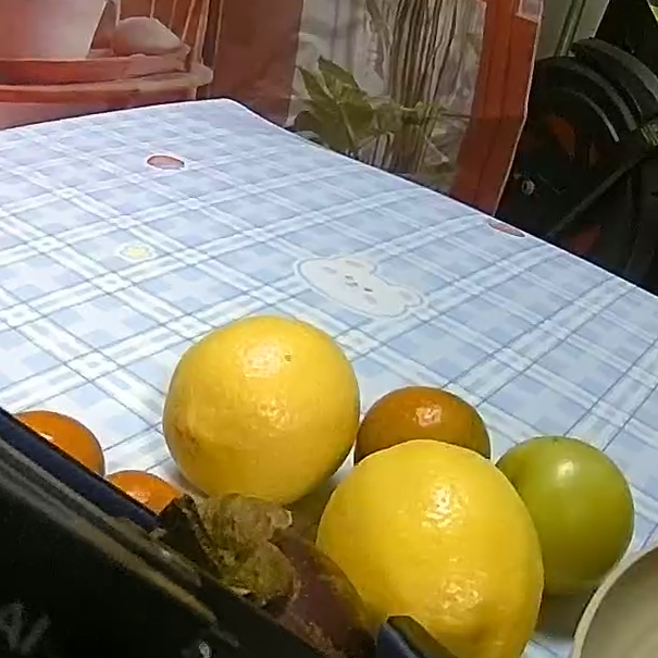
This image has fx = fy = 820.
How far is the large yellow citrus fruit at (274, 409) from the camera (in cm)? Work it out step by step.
True span ≈ 5.3 cm
Endpoints: (167, 394), (358, 422)
Span in pixels = √((358 - 167)² + (422 - 394)²) = 193 px
Depth = focal length · true span / span in pixels = 820 · 5.3 / 193 = 22.5 cm
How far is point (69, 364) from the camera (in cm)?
29.9
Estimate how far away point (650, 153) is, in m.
0.984
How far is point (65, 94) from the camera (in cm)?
90.7
